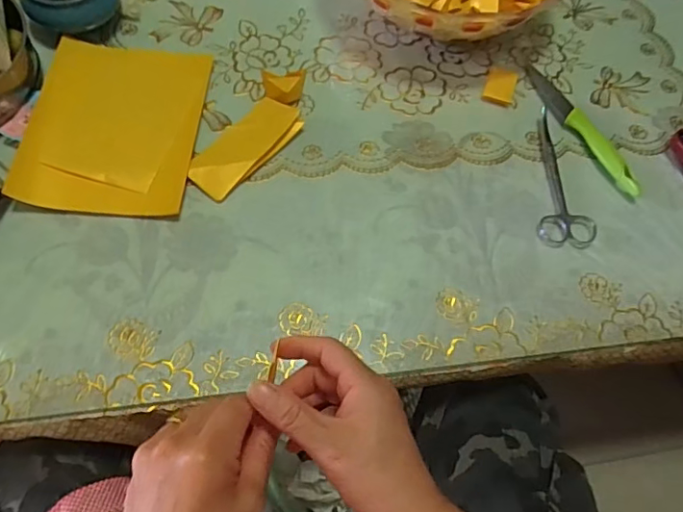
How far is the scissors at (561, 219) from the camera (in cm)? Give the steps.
Edge pixels: (537, 120), (590, 244)
Physical size across the line of sight ≈ 13.2 cm
Size in the image = √((590 − 537)² + (244 − 120)²) = 135 px
Focal length ≈ 540 px
Depth = focal length × physical size ÷ size in the image = 540 × 13.2 ÷ 135 = 52.8 cm
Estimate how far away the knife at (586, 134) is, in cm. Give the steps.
Edge pixels: (525, 66), (639, 193)
Physical size across the line of sight ≈ 17.5 cm
Size in the image = √((639 − 525)² + (193 − 66)²) = 171 px
Depth = focal length × physical size ÷ size in the image = 540 × 17.5 ÷ 171 = 55.3 cm
